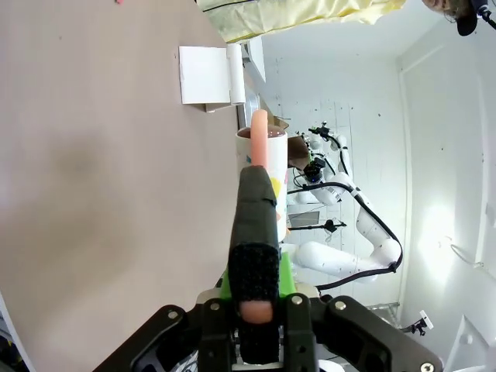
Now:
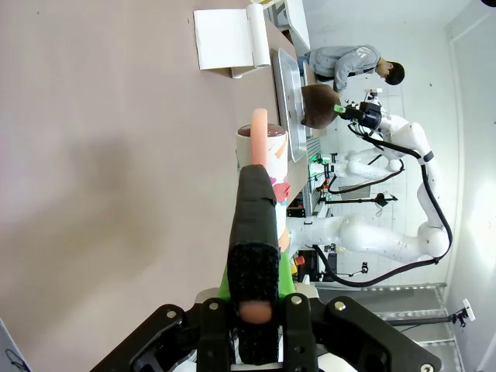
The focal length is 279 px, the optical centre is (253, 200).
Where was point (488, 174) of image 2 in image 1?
[436, 198]
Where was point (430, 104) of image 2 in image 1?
[378, 133]
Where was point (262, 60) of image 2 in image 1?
[239, 97]
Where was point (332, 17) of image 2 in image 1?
[287, 49]
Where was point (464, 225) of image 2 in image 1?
[414, 246]
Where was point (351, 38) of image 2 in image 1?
[303, 70]
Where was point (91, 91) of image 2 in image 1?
[100, 118]
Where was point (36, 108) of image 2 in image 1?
[54, 130]
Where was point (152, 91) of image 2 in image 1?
[146, 122]
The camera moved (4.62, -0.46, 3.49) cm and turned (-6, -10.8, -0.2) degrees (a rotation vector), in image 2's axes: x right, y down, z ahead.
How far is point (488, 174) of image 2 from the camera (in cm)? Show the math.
In image 1: (436, 198)
Lens distortion: too large to triangulate
Depth by eye ≈ 248.7 cm
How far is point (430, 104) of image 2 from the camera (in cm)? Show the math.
In image 1: (378, 133)
Lens distortion: too large to triangulate
Depth by eye ≈ 327.7 cm
